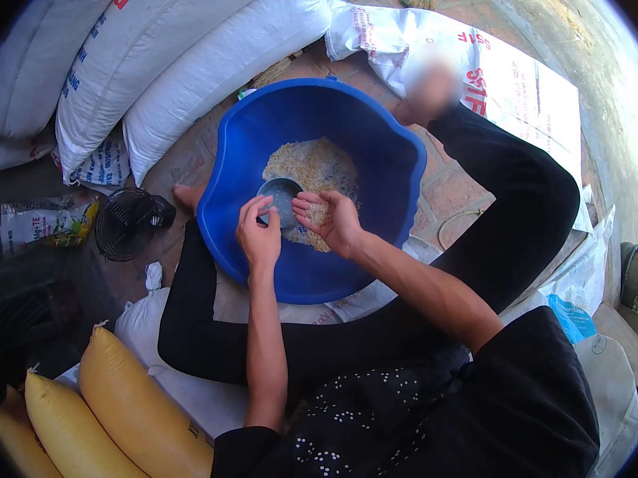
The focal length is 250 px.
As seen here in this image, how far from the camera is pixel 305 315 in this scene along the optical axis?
0.67m

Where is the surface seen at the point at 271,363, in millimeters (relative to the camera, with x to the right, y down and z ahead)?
(-84, 218, 382)

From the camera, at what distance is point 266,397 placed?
34.0cm

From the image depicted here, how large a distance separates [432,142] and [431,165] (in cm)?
6.6

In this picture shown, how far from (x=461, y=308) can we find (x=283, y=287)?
1.173 ft

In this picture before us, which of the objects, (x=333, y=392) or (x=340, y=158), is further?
(x=340, y=158)

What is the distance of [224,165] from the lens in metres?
0.47

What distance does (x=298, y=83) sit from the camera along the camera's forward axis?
413mm

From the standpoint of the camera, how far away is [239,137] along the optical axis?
485 millimetres

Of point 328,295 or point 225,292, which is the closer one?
point 328,295

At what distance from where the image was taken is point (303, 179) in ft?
2.03

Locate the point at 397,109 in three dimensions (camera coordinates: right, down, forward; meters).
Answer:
(0.205, -0.337, 0.549)

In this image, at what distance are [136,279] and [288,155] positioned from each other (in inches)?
31.89

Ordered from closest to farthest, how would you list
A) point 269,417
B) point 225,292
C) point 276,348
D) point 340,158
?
1. point 269,417
2. point 276,348
3. point 340,158
4. point 225,292

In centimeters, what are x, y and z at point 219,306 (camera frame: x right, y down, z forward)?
(-30.1, 20.4, 67.5)

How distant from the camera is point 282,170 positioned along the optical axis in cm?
62.7

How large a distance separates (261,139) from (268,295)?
1.229 ft

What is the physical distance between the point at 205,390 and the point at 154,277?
386mm

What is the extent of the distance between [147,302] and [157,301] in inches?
1.59

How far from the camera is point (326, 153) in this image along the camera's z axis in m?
0.60

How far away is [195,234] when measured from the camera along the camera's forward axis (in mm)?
552

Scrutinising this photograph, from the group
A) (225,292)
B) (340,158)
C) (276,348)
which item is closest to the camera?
(276,348)

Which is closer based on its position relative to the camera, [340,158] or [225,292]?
[340,158]
